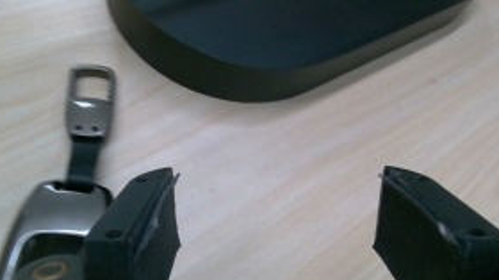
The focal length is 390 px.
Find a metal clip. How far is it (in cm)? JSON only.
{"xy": [89, 113], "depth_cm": 17.3}
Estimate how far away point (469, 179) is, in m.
0.229
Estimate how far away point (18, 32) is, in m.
0.189
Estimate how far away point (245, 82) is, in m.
0.191
